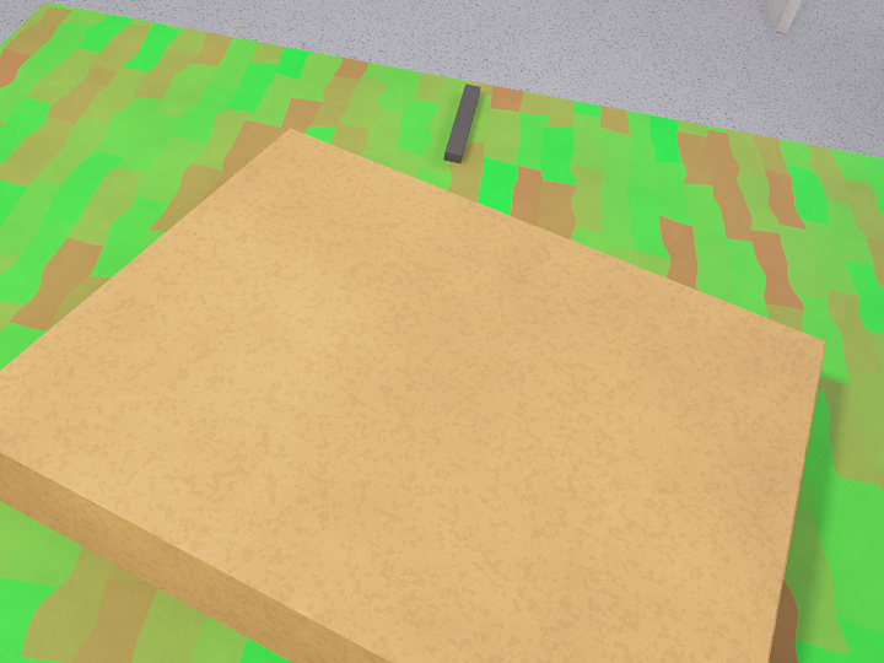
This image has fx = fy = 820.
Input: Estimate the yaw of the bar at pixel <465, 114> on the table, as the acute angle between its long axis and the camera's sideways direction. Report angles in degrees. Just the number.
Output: 80
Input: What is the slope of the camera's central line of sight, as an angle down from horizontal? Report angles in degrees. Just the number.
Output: 46
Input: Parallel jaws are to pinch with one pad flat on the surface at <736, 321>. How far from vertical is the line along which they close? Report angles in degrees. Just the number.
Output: 0
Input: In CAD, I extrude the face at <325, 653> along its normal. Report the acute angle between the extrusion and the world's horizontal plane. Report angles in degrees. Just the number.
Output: 0
